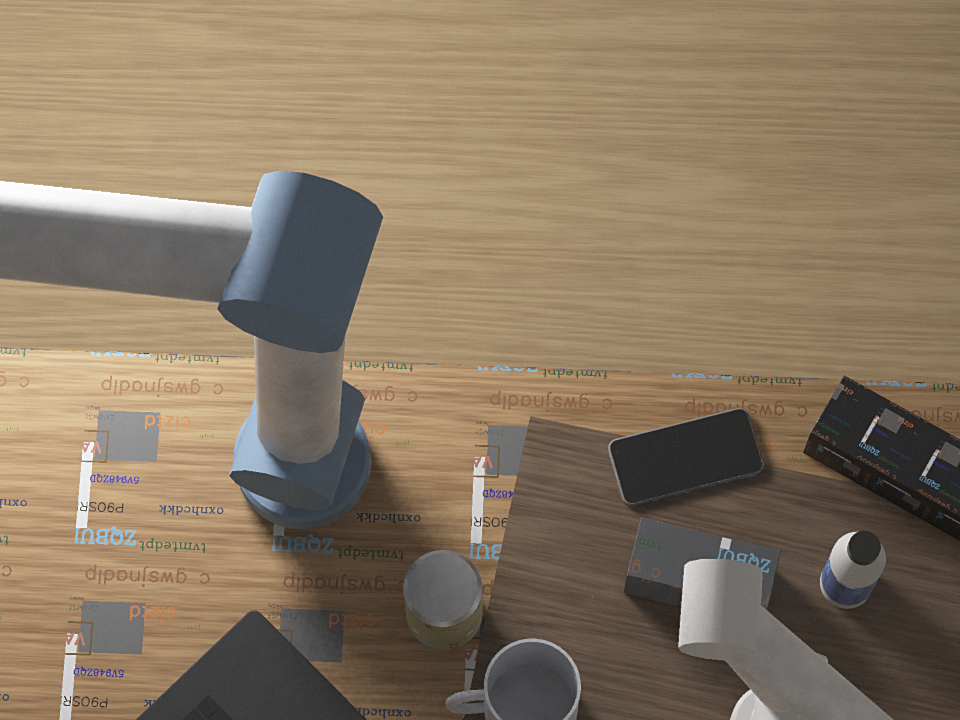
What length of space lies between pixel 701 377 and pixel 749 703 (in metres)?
0.340

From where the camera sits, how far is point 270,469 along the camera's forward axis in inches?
106.69

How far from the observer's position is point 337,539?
2.841 meters

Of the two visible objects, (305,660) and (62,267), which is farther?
(305,660)

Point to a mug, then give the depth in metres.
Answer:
(525, 685), 2.789 metres

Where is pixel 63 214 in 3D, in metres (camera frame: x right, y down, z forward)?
(-0.328, -0.115, 2.282)

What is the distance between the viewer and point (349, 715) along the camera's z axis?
2775mm

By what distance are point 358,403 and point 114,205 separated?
21.24 inches

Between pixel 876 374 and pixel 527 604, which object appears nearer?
pixel 527 604

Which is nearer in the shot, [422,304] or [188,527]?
[188,527]

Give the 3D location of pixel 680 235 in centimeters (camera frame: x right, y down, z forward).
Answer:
(25.4, -15.8, 367.2)

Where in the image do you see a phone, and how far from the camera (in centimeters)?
(685,457), 285.5 centimeters

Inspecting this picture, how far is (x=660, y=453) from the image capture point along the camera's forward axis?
2856 millimetres

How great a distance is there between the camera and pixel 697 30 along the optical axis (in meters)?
3.759

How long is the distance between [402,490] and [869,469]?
0.456 metres

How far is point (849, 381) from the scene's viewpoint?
2.812 metres

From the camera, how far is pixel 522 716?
2.780 m

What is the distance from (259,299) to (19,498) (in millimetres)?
726

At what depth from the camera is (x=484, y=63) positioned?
12.288 ft
